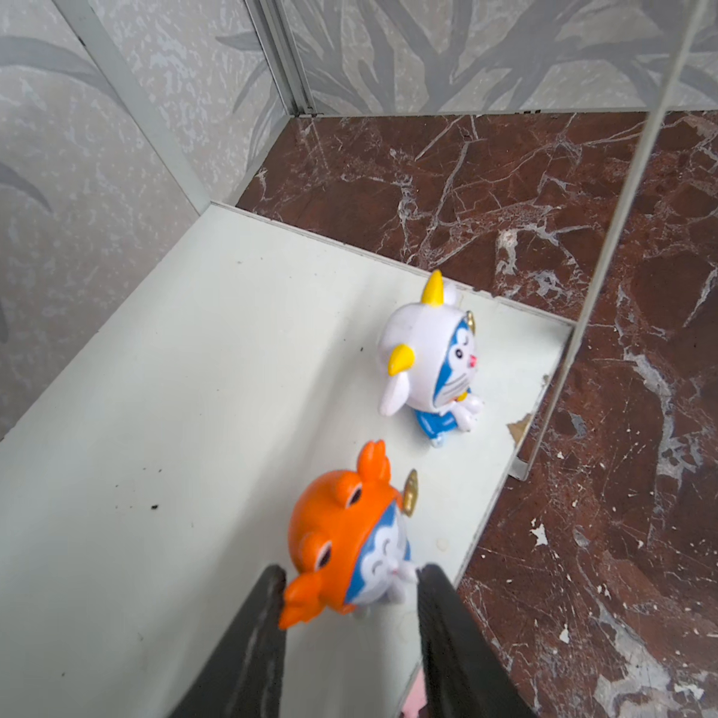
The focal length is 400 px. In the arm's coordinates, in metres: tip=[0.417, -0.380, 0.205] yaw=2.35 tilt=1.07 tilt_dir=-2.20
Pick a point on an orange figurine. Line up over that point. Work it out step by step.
Orange figurine: at (343, 528)
Spot straight below the gripper: (349, 590)
Offset right in the picture ≈ 0.003 m
Offset up in the picture ≈ 0.009 m
Picture right, in the arm's axes = (cos(yaw), sin(yaw)) = (cos(2.35), sin(2.35)) = (-0.703, 0.711)
Picture up, in the arm's axes = (-sin(yaw), cos(yaw)) = (-0.711, -0.703)
Move = offset right · picture right + offset up · picture up = 0.003 · (-0.703, 0.711) + 0.009 · (-0.711, -0.703) = (-0.009, -0.004) m
Target = tip + move = (0.417, -0.380) + (-0.009, -0.004) = (0.408, -0.384) m
Length of the move = √((-0.009)² + (-0.004)²) = 0.010 m
Lined up to begin with (within 0.02 m)? 0.010 < 0.02, so yes
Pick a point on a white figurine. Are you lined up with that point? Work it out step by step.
White figurine: at (427, 367)
Spot straight below the gripper: (349, 590)
Offset right in the picture ≈ 0.024 m
Offset up in the picture ≈ 0.045 m
Picture right, in the arm's axes = (cos(yaw), sin(yaw)) = (cos(2.35), sin(2.35)) = (-0.703, 0.711)
Picture up, in the arm's axes = (-sin(yaw), cos(yaw)) = (-0.711, -0.703)
Move = offset right · picture right + offset up · picture up = 0.024 · (-0.703, 0.711) + 0.045 · (-0.711, -0.703) = (-0.049, -0.015) m
Target = tip + move = (0.417, -0.380) + (-0.049, -0.015) = (0.368, -0.395) m
Length of the move = √((-0.049)² + (-0.015)²) = 0.051 m
Lined up (within 0.02 m)? 0.051 ≥ 0.02, so no
